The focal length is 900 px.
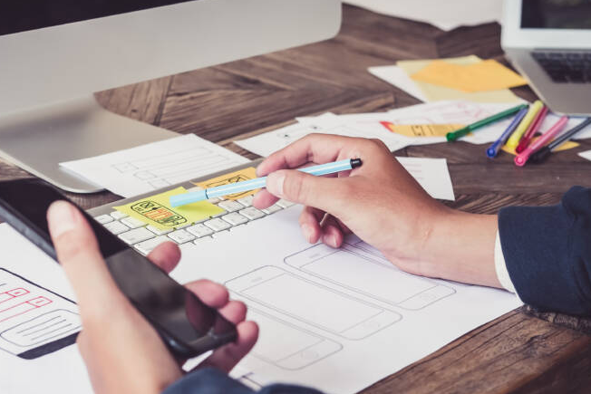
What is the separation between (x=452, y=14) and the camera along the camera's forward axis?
160cm

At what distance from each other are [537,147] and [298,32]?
33 cm

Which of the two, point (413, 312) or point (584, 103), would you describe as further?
point (584, 103)

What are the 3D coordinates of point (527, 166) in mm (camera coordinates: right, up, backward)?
(258, 34, -1023)

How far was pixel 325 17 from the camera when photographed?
1177mm

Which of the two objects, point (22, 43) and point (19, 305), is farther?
point (22, 43)

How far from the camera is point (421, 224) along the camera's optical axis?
76 cm

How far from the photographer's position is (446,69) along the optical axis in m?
1.33

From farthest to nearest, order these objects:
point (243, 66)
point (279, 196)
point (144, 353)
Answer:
point (243, 66), point (279, 196), point (144, 353)

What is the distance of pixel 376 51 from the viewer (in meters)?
1.41

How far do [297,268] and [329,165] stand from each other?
11cm

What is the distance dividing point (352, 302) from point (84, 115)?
19.8 inches

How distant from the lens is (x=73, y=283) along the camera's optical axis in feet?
1.63

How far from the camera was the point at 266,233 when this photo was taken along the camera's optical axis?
0.81 m

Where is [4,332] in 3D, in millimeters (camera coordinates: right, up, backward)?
(-207, -97, -624)

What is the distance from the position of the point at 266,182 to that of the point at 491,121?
0.42 metres

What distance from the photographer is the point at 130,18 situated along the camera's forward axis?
0.95 meters

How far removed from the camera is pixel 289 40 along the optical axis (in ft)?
3.75

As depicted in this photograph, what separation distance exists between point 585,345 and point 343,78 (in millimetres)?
694

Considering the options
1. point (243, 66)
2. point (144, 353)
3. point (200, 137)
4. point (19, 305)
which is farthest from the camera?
point (243, 66)

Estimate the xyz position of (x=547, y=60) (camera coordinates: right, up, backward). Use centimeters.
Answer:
(36, 20, -132)

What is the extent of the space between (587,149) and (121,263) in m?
0.70

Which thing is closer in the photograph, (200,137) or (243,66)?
(200,137)
